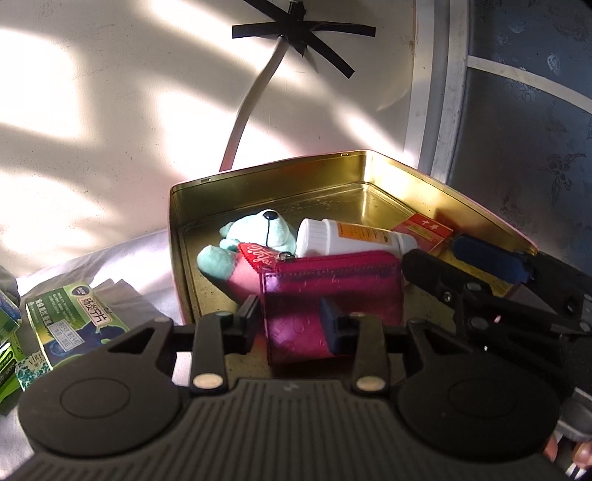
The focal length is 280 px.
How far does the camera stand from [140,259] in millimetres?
307

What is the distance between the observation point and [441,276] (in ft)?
0.381

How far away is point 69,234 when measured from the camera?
29.9 cm

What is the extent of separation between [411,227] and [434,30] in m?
0.367

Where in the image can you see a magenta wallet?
(333, 296)

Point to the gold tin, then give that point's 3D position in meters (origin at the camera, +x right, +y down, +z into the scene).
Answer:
(370, 174), at (0.132, -0.101, 0.423)

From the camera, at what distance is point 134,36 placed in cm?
21.6

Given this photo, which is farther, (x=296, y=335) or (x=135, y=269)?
(x=135, y=269)

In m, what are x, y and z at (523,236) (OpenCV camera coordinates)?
(0.234, -0.001, 0.201)

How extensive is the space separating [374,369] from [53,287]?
378 millimetres

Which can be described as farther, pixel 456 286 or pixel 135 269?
pixel 135 269

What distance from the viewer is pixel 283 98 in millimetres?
350

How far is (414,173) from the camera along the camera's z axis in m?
0.339

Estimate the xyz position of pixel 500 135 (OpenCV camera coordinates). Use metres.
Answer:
(0.369, -0.178, 0.351)

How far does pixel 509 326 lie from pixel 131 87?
382mm

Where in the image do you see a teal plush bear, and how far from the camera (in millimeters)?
(255, 237), 232 millimeters

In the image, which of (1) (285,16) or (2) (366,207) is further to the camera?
(2) (366,207)

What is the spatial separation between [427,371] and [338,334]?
0.044 meters

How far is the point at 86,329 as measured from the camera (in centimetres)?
17.1

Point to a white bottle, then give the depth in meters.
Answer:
[352,237], 0.219 meters

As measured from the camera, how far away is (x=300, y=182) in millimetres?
396
